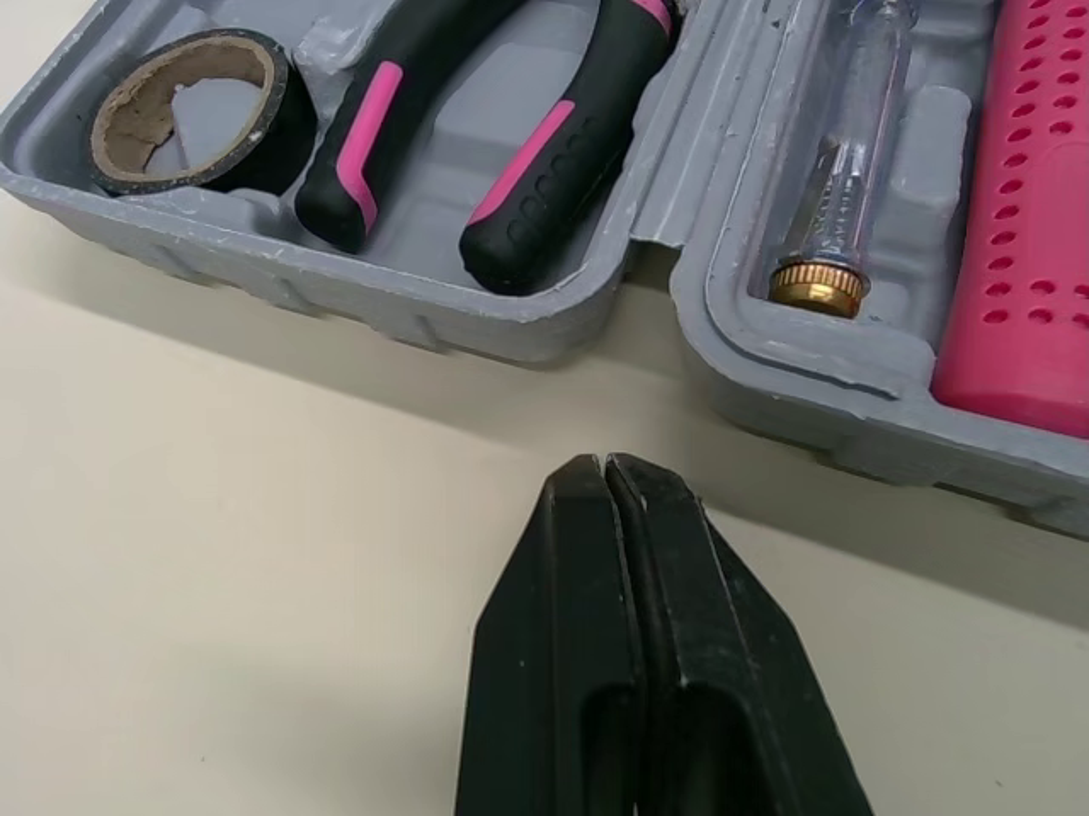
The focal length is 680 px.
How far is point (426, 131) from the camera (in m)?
0.12
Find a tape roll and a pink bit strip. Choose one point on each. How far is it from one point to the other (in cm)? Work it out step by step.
Tape roll: pixel (269, 152), depth ≈ 12.2 cm
Pink bit strip: pixel (361, 140), depth ≈ 11.1 cm
Offset across the image ≈ 2.0 cm
Depth offset = 12.2 − 11.1 = 1.1 cm
Distance = √(offset across the image² + depth offset²) = √(2.0² + 1.1²) = 2.3 cm
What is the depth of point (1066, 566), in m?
0.09
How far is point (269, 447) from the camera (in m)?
0.11
